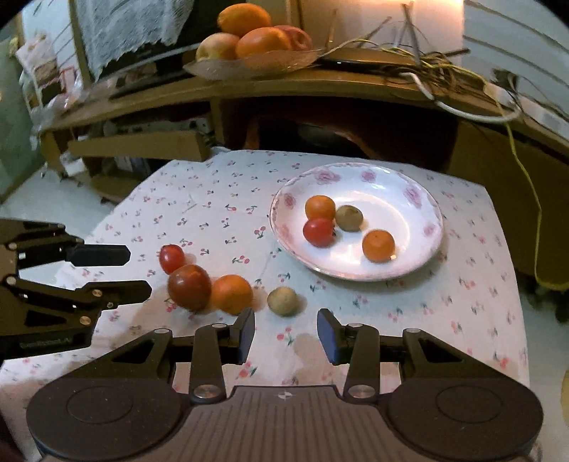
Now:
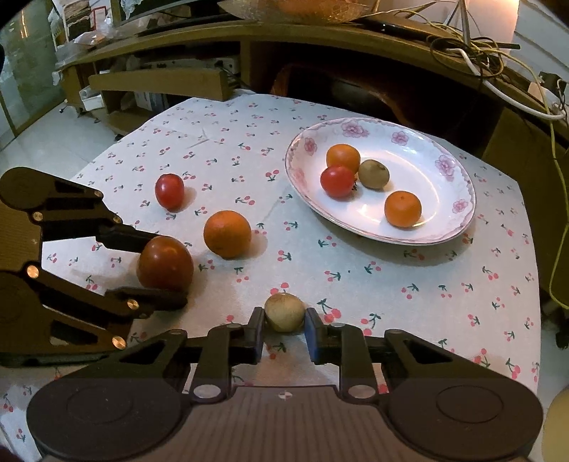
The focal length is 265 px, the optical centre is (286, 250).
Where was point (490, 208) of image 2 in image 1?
[460, 222]
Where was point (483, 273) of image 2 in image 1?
[460, 284]
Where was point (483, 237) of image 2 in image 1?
[456, 252]
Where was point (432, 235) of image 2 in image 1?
[407, 264]
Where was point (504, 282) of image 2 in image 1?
[481, 287]
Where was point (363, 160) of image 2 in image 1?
[338, 207]
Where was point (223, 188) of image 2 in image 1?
[219, 250]
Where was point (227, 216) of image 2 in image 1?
[231, 280]
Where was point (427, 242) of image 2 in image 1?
[404, 272]
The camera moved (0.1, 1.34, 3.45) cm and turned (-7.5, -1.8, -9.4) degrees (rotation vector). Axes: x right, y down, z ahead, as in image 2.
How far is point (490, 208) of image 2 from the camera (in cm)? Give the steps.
Match in image 1: (460, 222)
Lens distortion: too large to triangulate
Estimated depth: about 22.8 cm
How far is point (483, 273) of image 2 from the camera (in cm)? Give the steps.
Match in image 1: (460, 284)
Lens distortion: too large to triangulate
Estimated depth: about 18.1 cm
